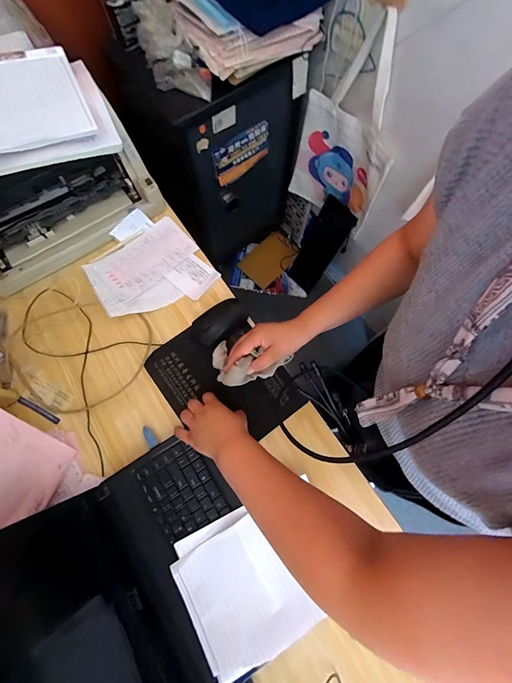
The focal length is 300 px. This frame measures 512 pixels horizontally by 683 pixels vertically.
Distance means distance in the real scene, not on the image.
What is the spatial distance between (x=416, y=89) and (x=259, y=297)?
915 millimetres

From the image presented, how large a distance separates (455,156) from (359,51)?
28.63 inches

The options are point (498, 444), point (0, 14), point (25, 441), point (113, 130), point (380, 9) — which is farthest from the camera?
point (0, 14)

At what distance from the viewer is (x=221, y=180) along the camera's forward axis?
38.71 inches

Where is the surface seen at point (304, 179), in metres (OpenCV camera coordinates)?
(0.182, -0.610, 1.140)

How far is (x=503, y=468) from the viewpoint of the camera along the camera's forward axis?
187mm

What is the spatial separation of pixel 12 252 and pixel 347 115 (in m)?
0.91

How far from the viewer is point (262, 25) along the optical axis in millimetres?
677

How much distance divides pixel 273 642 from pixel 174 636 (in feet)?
0.49

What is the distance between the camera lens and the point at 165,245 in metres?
0.63

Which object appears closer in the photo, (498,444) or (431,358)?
(498,444)

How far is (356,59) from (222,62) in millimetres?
330

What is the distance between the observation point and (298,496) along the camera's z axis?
324 mm

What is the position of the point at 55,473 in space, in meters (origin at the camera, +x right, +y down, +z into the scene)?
(-0.317, 0.208, 0.477)

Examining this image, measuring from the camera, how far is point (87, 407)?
529mm

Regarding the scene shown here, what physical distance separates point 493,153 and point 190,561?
22.69 inches

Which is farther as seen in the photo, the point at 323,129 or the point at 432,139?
the point at 323,129

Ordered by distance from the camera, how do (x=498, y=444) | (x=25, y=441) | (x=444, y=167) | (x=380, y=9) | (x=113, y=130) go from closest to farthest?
(x=498, y=444)
(x=444, y=167)
(x=25, y=441)
(x=113, y=130)
(x=380, y=9)

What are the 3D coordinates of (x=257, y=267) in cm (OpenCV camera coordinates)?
(0.6, -36.5, 148.1)

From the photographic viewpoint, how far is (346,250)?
120.0 centimetres

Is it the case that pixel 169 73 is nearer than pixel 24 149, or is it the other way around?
pixel 24 149

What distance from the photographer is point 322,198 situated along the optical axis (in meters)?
1.16

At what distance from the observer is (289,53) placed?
75.8 cm
